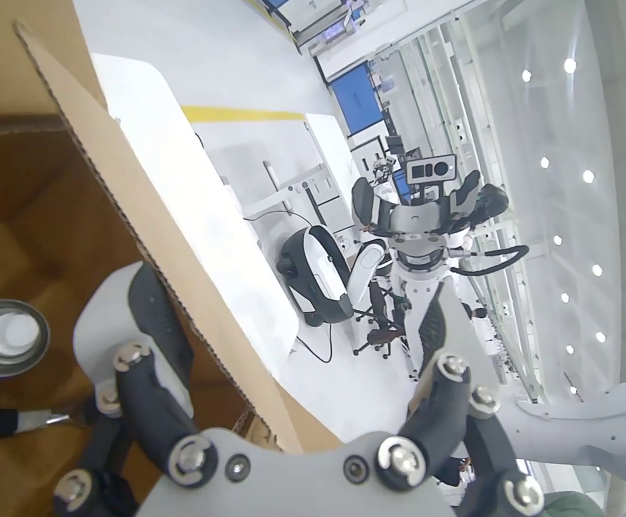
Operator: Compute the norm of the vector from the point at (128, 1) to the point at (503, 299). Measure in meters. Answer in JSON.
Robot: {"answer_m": 7.15}
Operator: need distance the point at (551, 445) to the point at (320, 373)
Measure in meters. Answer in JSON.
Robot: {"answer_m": 1.76}
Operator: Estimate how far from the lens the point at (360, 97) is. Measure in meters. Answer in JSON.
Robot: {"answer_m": 5.72}
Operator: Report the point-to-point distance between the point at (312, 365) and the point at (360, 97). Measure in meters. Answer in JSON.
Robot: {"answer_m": 5.53}
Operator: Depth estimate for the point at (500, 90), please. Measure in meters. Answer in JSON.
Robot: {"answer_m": 5.18}
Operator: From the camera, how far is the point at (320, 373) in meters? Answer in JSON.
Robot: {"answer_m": 2.06}
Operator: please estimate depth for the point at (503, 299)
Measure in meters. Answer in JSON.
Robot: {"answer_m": 5.98}
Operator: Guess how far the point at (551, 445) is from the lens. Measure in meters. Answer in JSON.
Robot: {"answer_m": 0.42}
